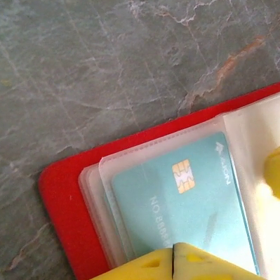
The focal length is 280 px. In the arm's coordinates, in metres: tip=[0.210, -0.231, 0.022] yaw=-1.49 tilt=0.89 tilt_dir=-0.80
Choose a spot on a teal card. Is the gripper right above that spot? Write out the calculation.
Teal card: pixel (184, 198)
Going straight down, the gripper lands at: (152, 251)
Offset right in the picture ≈ 0.006 m
Offset up in the picture ≈ 0.020 m
Picture right, in the arm's axes = (cos(yaw), sin(yaw)) = (cos(-1.49), sin(-1.49)) = (0.081, -0.997)
Picture up, in the arm's axes = (-sin(yaw), cos(yaw)) = (0.997, 0.081)
Move = offset right × picture right + offset up × picture up = 0.006 × (0.081, -0.997) + 0.020 × (0.997, 0.081) = (0.020, -0.004) m
New position = tip + move = (0.210, -0.231) + (0.020, -0.004) = (0.230, -0.235) m
Length of the move = √(0.020² + (-0.004)²) = 0.02040 m
Lined up (within 0.02 m)? 0.02040 ≥ 0.02, so no
